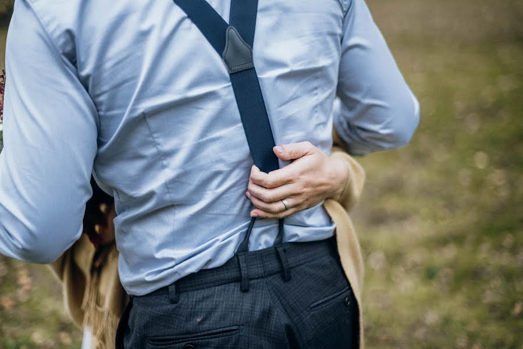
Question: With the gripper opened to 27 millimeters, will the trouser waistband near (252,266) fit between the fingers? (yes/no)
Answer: No.

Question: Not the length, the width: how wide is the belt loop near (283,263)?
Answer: 10 millimeters.

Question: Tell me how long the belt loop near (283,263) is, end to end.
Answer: 52 millimeters.

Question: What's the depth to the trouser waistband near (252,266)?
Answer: 1174 millimeters.

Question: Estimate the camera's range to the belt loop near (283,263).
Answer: 1190 millimeters.

